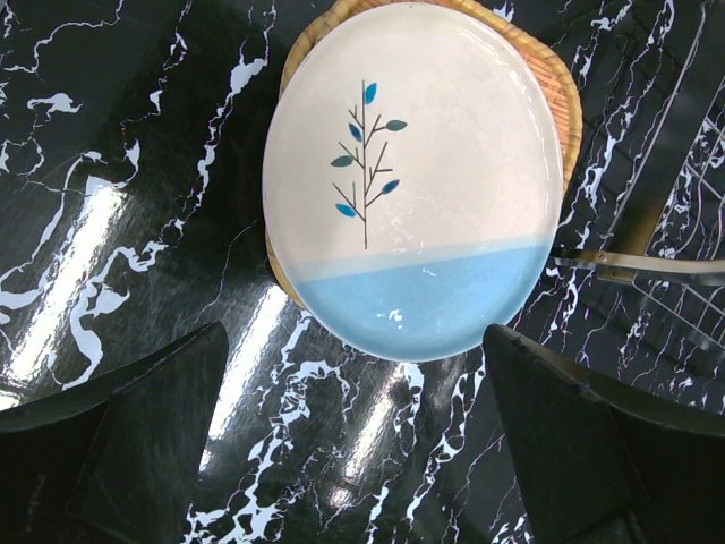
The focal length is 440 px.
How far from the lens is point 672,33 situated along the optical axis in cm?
39.0

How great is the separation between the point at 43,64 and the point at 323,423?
272 millimetres

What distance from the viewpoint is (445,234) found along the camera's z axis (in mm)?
273

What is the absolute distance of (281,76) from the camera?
0.892 ft

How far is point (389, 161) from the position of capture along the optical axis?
0.826ft

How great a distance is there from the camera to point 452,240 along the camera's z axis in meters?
0.277

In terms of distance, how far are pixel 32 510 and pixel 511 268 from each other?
0.280 meters

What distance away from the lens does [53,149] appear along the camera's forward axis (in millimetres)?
234

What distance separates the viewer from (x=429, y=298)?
0.905ft

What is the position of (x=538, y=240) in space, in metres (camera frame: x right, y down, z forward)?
(0.119, -0.024, 0.301)

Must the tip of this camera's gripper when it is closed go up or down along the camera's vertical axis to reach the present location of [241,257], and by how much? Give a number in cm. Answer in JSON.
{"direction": "up", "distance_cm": 3.1}

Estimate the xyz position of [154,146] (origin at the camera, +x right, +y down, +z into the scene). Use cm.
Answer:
(-12.0, -7.4, 25.2)

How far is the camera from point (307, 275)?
0.788 ft

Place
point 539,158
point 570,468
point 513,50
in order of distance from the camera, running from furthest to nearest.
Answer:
point 539,158 → point 513,50 → point 570,468

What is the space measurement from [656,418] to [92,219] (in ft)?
0.891

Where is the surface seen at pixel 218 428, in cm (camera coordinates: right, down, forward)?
(-9.7, 10.1, 29.1)

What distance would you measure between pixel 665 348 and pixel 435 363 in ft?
0.907

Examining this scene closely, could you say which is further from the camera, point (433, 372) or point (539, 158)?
point (433, 372)

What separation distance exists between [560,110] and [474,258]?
0.126 metres

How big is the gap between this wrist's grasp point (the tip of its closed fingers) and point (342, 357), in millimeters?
173

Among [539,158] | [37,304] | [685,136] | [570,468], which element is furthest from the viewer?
[685,136]

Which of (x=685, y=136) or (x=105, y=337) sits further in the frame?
(x=685, y=136)

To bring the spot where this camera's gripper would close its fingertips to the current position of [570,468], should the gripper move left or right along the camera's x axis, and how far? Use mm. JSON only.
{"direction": "right", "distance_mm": 44}

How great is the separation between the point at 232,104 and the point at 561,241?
282mm

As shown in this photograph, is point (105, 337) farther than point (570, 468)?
Yes

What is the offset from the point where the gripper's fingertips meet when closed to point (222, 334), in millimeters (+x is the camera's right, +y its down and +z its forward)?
(-44, 0, -8)

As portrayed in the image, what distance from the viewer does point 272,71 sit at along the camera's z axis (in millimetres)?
269
